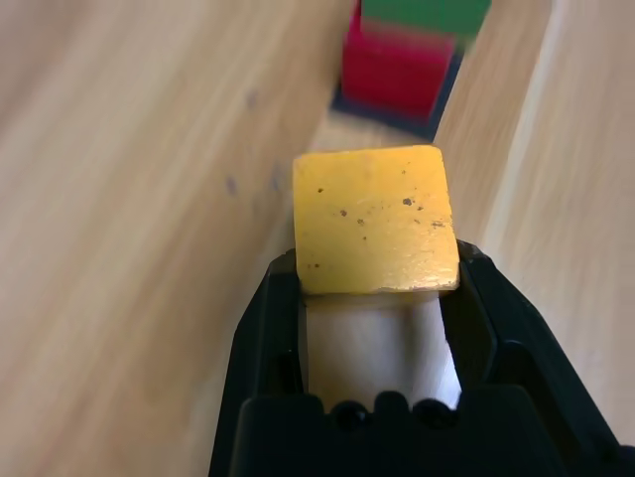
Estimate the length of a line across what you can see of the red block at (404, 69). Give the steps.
Actual size ≈ 4.1 cm
Edge pixels: (345, 48), (442, 83)
Size in the image = √((442 - 345)² + (83 - 48)²) = 103 px
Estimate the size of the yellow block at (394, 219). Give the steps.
Actual size ≈ 4.3 cm
Edge pixels: (295, 227), (451, 216)
Size in the image = √((451 - 295)² + (227 - 216)²) = 156 px
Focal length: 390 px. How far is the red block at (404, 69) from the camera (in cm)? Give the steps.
Distance = focal length · actual size / size in the image = 390 · 4.1 / 103 = 15.5 cm
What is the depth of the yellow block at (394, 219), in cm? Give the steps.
Distance = focal length · actual size / size in the image = 390 · 4.3 / 156 = 10.8 cm
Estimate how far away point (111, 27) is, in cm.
20.1
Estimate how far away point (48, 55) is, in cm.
19.6
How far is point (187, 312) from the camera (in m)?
0.16
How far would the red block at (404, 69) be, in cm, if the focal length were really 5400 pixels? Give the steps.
Distance = focal length · actual size / size in the image = 5400 · 4.1 / 103 = 215.0 cm
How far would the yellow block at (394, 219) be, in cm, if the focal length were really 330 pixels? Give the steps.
Distance = focal length · actual size / size in the image = 330 · 4.3 / 156 = 9.1 cm
